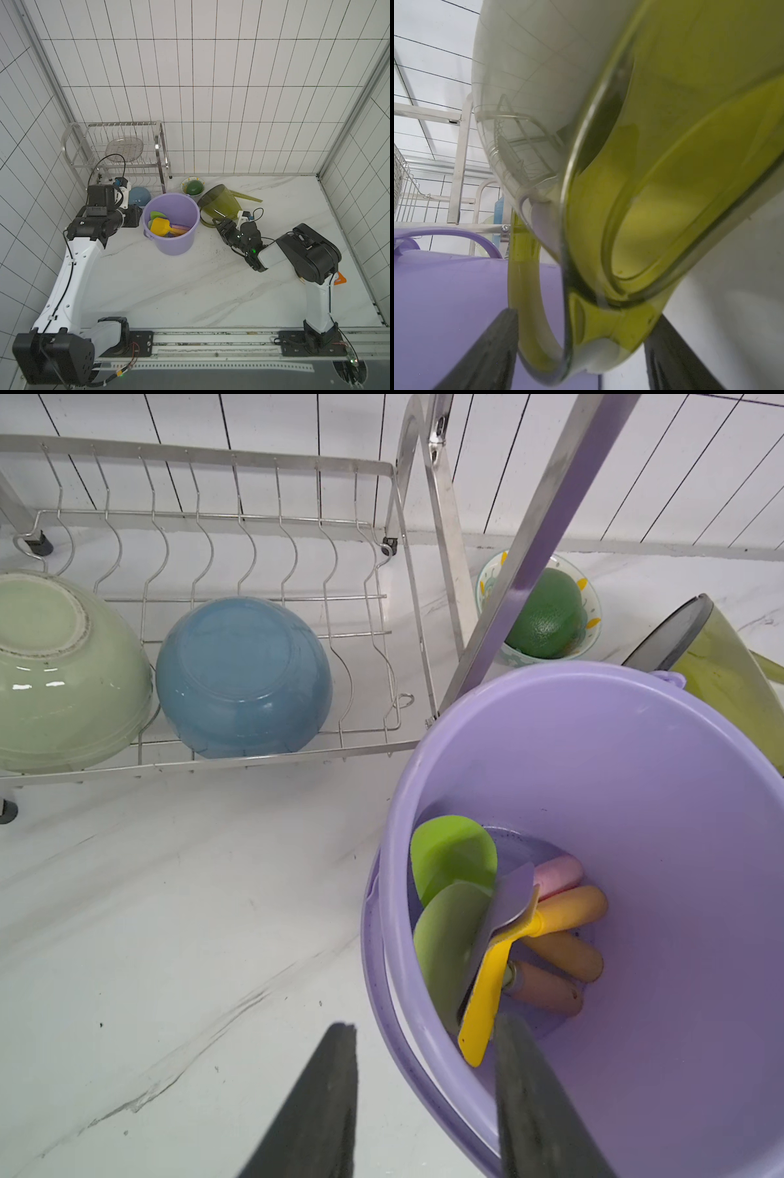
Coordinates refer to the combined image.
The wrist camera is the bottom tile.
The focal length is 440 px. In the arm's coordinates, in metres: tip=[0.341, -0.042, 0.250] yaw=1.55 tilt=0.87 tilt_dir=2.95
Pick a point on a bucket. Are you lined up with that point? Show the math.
Bucket: at (711, 903)
Spot straight below the gripper: (345, 995)
Gap right in the image ≈ 0.197 m
Gap up in the image ≈ 0.046 m
Image right, in the arm's axes = (cos(yaw), sin(yaw)) = (cos(1.55), sin(1.55)) = (0.021, 1.000)
Image up, in the arm's axes = (-sin(yaw), cos(yaw)) = (-1.000, 0.021)
Move = gap right × image right + gap up × image up = 0.197 × (0.021, 1.000) + 0.046 × (-1.000, 0.021) = (-0.042, 0.198) m
New position = tip + move = (0.341, -0.042) + (-0.042, 0.198) = (0.299, 0.156) m
Length of the move = √((-0.042)² + 0.198²) = 0.202 m
Lined up (within 0.02 m)? 0.202 ≥ 0.02, so no
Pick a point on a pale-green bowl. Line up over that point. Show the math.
Pale-green bowl: at (25, 665)
Spot straight below the gripper: (345, 995)
Gap right in the image ≈ -0.174 m
Gap up in the image ≈ 0.147 m
Image right, in the arm's axes = (cos(yaw), sin(yaw)) = (cos(1.55), sin(1.55)) = (0.021, 1.000)
Image up, in the arm's axes = (-sin(yaw), cos(yaw)) = (-1.000, 0.021)
Move = gap right × image right + gap up × image up = -0.174 × (0.021, 1.000) + 0.147 × (-1.000, 0.021) = (-0.151, -0.171) m
New position = tip + move = (0.341, -0.042) + (-0.151, -0.171) = (0.190, -0.213) m
Length of the move = √((-0.151)² + (-0.171)²) = 0.228 m
Lined up before moving (within 0.02 m)? 0.228 ≥ 0.02, so no
